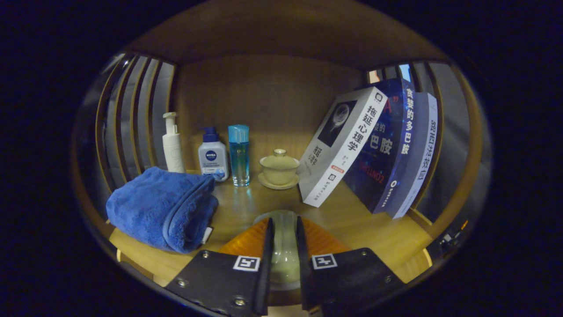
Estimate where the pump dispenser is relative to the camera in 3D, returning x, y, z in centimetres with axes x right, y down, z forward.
-23.9, -5.1, 23.7
